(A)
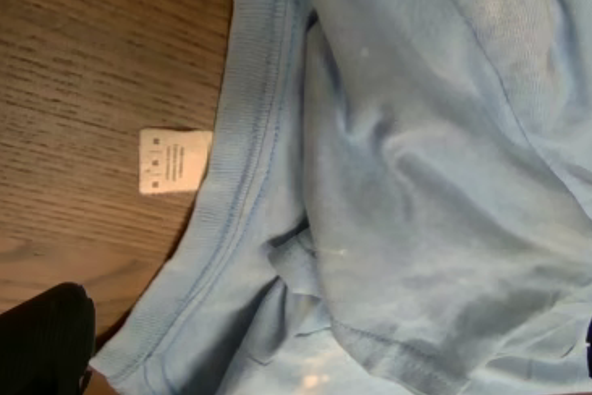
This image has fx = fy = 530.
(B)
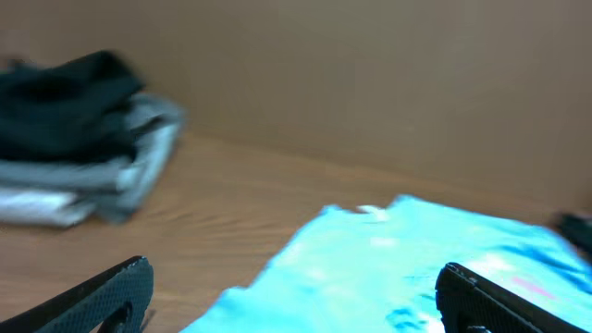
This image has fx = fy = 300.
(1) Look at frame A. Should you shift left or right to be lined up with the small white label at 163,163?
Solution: Going by the photo, left.
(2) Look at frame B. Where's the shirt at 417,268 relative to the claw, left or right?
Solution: Right.
